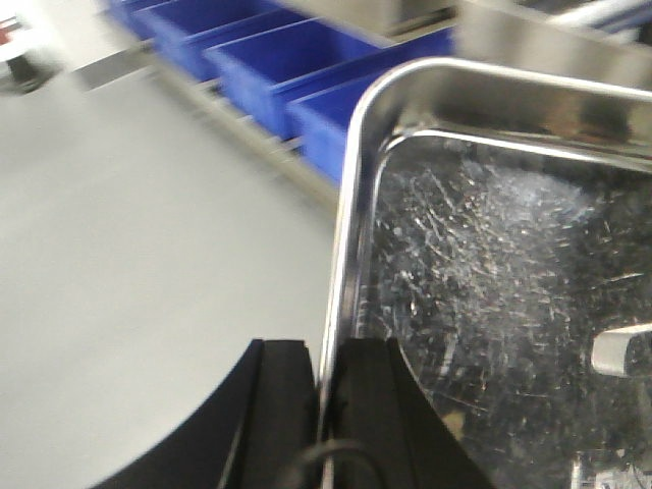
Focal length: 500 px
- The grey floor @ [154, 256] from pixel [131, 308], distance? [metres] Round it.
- Roughly 0.17 m.
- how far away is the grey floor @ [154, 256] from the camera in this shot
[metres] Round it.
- Roughly 1.55 m.
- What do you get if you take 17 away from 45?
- Twenty-eight
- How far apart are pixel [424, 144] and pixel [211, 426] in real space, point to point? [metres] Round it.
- Roughly 0.16 m.
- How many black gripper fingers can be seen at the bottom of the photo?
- There are two black gripper fingers.
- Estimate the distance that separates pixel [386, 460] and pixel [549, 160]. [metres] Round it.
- Roughly 0.17 m.
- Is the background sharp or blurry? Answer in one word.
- Blurry
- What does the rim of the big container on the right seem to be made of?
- It seems to be made of shiny metal, perhaps stainless steel.
